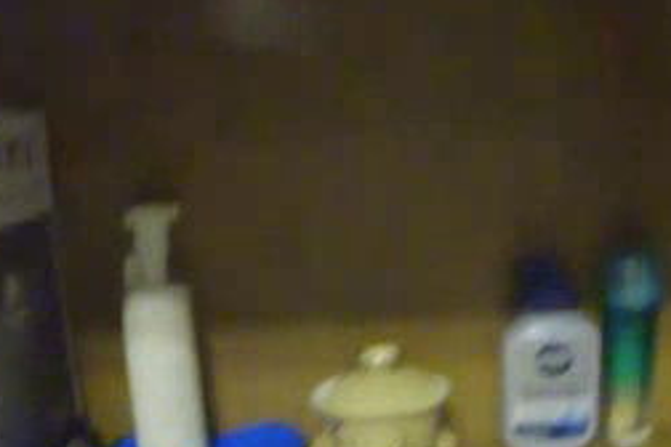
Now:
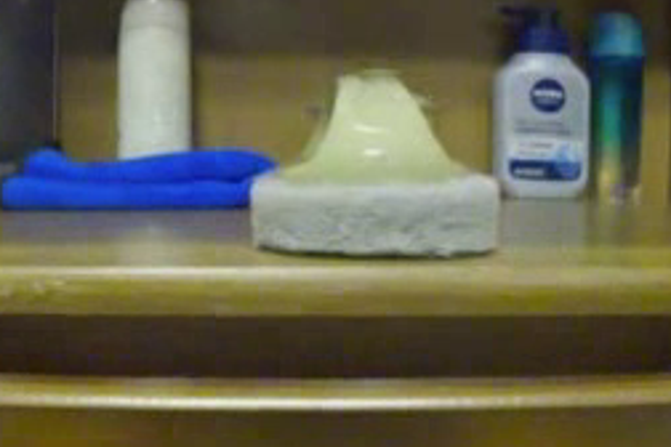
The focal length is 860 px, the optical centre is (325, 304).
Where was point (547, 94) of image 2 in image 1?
[554, 358]
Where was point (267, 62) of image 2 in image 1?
[274, 331]
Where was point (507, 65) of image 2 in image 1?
[513, 326]
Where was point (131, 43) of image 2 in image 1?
[136, 346]
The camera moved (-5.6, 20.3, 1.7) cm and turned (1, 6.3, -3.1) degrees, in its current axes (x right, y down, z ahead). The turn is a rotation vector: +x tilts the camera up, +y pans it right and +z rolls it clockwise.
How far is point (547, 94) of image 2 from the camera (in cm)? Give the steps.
In image 1: (554, 358)
Lens distortion: too large to triangulate
Estimated depth: about 50.4 cm
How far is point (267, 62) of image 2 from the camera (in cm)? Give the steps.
In image 1: (274, 331)
Lens distortion: too large to triangulate
Estimated depth: about 53.1 cm
